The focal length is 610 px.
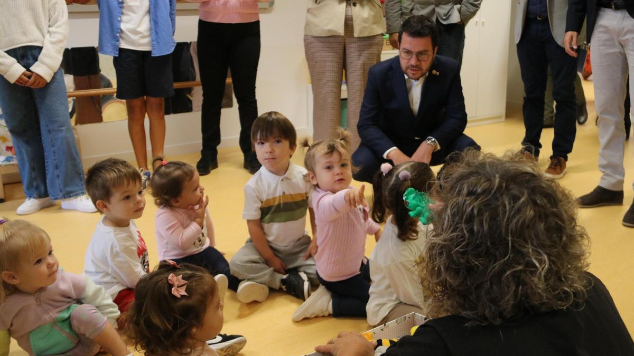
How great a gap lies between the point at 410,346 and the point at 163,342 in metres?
0.66

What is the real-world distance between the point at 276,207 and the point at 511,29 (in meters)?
3.81

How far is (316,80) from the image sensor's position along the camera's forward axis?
12.1 feet

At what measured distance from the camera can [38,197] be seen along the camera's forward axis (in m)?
3.36

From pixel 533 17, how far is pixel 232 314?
8.01ft

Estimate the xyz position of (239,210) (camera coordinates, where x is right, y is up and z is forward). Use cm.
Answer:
(-42, -17, 327)

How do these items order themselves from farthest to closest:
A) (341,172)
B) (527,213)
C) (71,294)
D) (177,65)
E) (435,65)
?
(177,65)
(435,65)
(341,172)
(71,294)
(527,213)

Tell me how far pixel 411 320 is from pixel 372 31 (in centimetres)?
215

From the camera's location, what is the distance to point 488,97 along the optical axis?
5.09m

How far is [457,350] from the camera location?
1043 mm

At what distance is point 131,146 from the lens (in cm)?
423

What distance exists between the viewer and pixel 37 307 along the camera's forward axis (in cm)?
177

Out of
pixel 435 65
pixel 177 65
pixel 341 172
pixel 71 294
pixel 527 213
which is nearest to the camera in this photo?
pixel 527 213

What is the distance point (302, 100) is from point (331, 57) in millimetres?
1126

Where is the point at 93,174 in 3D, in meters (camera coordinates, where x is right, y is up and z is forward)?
(-0.79, 0.01, 2.15)

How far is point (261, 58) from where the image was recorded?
4430 millimetres

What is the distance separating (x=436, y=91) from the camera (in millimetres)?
3020

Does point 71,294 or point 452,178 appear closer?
point 452,178

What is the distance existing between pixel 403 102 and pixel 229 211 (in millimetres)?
1076

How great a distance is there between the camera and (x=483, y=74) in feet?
16.4

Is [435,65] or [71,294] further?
[435,65]

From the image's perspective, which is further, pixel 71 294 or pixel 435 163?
pixel 435 163

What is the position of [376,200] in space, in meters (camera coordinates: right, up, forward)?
(0.20, -0.08, 2.07)
